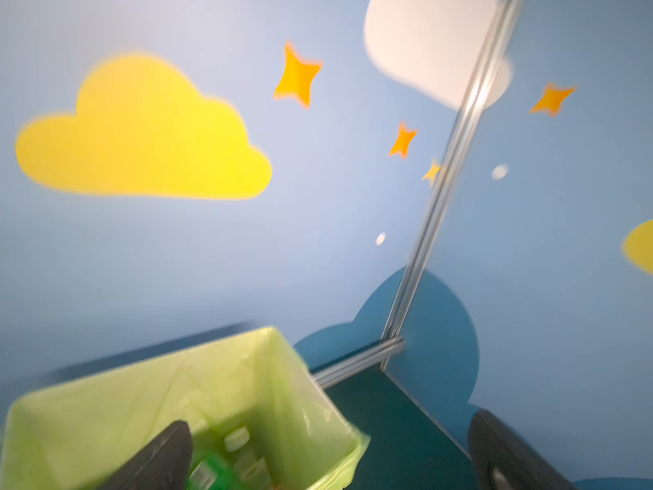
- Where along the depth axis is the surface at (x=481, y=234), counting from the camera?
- Close to 62.4 centimetres.
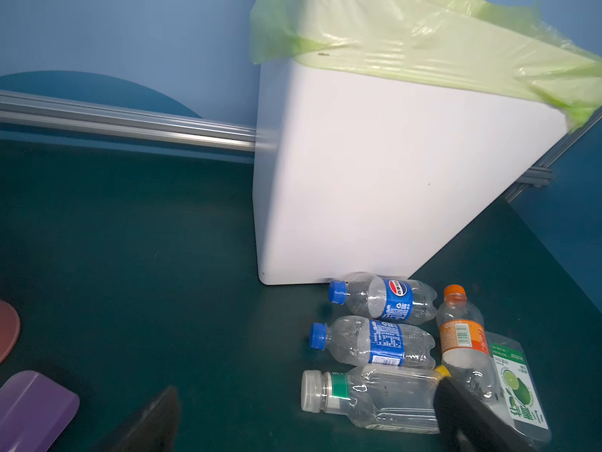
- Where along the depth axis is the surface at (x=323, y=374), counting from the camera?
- Close to 30.9 centimetres.
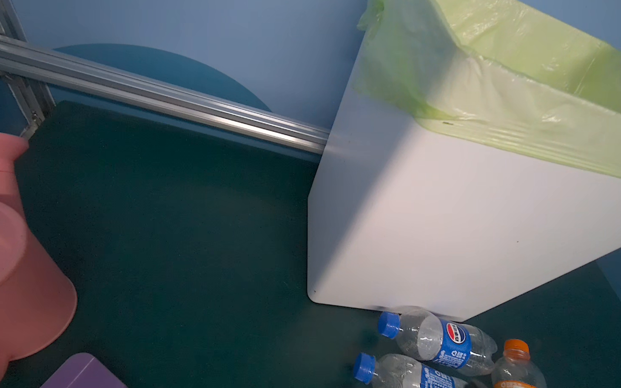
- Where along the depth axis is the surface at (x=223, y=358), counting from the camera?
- Close to 30.8 centimetres.
